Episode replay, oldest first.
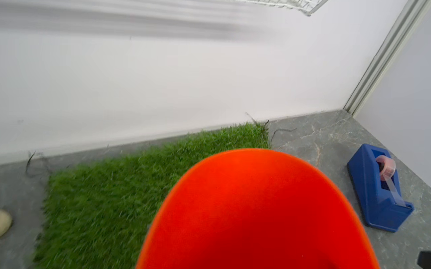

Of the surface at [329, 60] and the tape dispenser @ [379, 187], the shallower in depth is the tape dispenser @ [379, 187].
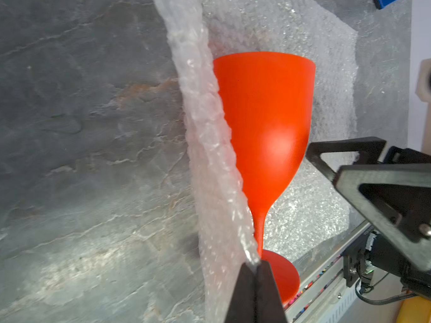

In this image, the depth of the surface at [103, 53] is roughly 16 cm.
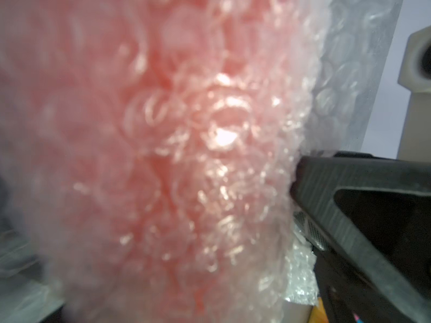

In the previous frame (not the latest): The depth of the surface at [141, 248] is 18 cm.
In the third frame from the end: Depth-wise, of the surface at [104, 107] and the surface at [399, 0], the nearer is the surface at [104, 107].
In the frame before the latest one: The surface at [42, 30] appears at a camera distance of 14 cm.
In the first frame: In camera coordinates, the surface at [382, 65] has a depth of 58 cm.
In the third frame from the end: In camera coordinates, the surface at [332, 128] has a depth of 60 cm.
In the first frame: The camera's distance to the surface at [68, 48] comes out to 35 cm.
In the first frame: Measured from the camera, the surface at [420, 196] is 46 cm away.
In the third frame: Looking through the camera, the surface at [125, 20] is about 7 cm away.
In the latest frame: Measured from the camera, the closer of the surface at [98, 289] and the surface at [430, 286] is the surface at [430, 286].
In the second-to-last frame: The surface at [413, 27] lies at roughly 47 cm from the camera.
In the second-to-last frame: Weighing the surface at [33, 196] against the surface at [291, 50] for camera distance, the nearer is the surface at [33, 196].
